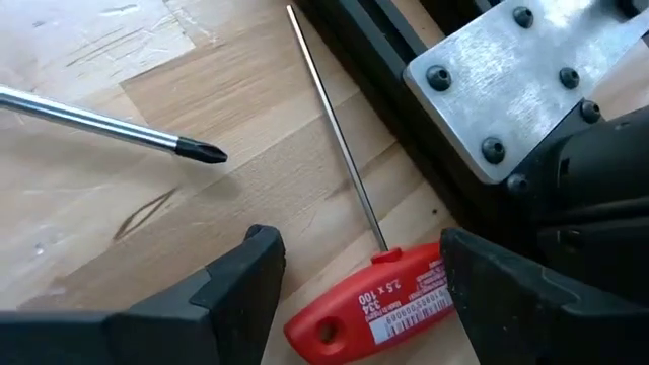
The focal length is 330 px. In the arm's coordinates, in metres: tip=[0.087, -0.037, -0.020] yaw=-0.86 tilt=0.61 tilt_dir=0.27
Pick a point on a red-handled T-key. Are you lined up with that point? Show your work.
Red-handled T-key: at (380, 298)
Where the gripper would land if it went straight down: (359, 239)
Offset right in the image ≈ 0.002 m
Offset up in the image ≈ -0.018 m
Image right, in the arm's axes = (cos(yaw), sin(yaw)) = (cos(-0.86), sin(-0.86)) = (0.652, -0.758)
Image up, in the arm's axes = (-sin(yaw), cos(yaw)) = (0.758, 0.652)
Move = offset right × image right + offset up × image up = 0.002 × (0.652, -0.758) + (-0.018) × (0.758, 0.652) = (-0.012, -0.013) m
New position = tip + move = (0.087, -0.037) + (-0.012, -0.013) = (0.075, -0.050) m
Length of the move = √((-0.012)² + (-0.013)²) = 0.018 m
Lined up (within 0.02 m)? 0.018 < 0.02, so yes
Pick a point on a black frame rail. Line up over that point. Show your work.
Black frame rail: at (394, 91)
Where the gripper would land if it went straight down: (359, 239)
Offset right in the image ≈ 0.012 m
Offset up in the image ≈ 0.053 m
Image right, in the arm's axes = (cos(yaw), sin(yaw)) = (cos(-0.86), sin(-0.86)) = (0.652, -0.758)
Image up, in the arm's axes = (-sin(yaw), cos(yaw)) = (0.758, 0.652)
Move = offset right × image right + offset up × image up = 0.012 × (0.652, -0.758) + 0.053 × (0.758, 0.652) = (0.048, 0.025) m
New position = tip + move = (0.087, -0.037) + (0.048, 0.025) = (0.135, -0.012) m
Length of the move = √(0.048² + 0.025²) = 0.054 m
Lined up already (within 0.02 m)? 0.054 ≥ 0.02, so no
